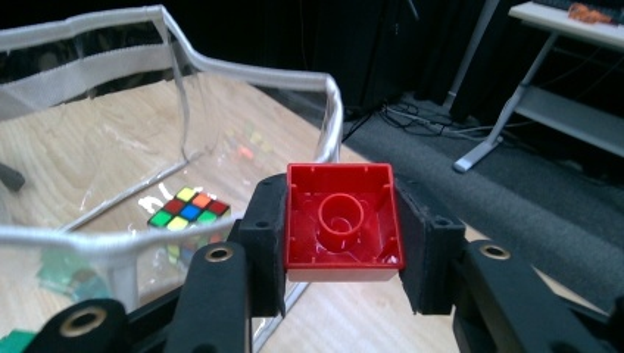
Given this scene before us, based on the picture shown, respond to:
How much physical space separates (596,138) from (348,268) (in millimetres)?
1960

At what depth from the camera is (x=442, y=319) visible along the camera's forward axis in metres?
0.32

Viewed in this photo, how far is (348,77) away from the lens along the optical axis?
1676 mm

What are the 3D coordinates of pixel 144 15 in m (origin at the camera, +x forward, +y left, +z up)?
(0.301, 0.158, 0.153)

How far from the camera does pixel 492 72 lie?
182.4cm

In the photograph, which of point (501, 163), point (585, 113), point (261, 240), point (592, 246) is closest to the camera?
point (261, 240)

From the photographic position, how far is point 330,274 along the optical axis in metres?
0.09

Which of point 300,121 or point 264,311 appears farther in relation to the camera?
point 300,121

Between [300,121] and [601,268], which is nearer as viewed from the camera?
[300,121]

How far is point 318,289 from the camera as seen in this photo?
1.087ft

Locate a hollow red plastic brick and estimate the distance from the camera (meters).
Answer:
[343,219], 0.102 meters

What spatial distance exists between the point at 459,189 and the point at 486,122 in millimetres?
706

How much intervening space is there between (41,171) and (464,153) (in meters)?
1.80

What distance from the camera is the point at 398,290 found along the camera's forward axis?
34.2 cm

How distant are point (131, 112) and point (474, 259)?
0.57 meters

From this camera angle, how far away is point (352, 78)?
1670mm

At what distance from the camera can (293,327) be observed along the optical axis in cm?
29.9

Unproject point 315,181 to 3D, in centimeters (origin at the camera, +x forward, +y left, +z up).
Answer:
(10.5, -0.1, -0.2)
